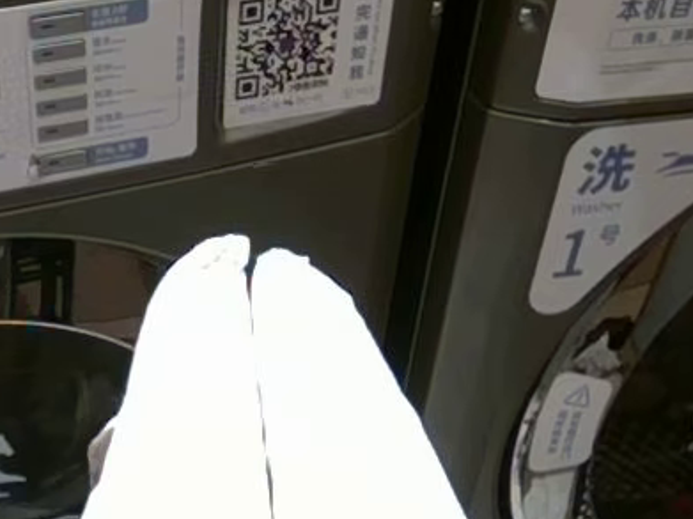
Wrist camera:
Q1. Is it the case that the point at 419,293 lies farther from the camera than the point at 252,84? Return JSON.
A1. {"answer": true}

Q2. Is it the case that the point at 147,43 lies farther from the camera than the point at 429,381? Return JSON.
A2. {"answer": false}

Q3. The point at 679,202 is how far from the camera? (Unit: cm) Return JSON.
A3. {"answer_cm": 84.6}

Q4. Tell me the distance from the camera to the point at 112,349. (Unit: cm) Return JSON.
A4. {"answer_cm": 73.8}

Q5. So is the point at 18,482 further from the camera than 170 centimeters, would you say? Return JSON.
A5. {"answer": false}

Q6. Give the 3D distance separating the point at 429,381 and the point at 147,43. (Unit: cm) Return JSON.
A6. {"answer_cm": 39.9}

